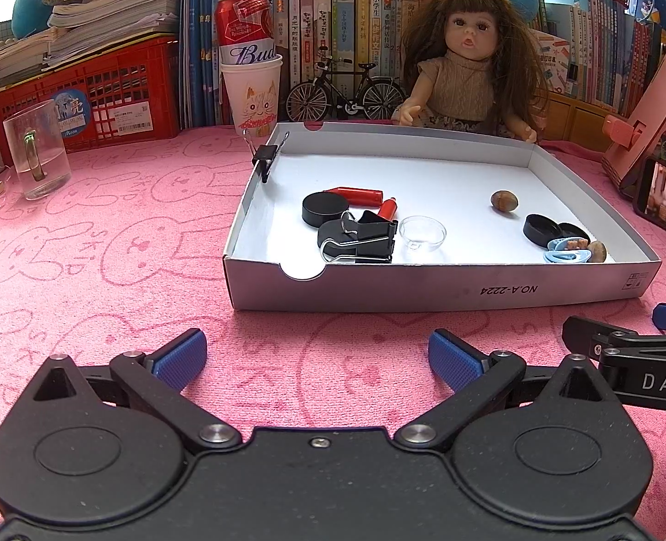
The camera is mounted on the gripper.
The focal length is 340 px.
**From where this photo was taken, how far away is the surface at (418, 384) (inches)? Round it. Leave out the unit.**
6

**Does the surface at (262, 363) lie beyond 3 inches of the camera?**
Yes.

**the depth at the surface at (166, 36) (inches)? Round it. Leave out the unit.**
13

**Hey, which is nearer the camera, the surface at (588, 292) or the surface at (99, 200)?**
surface at (588, 292)

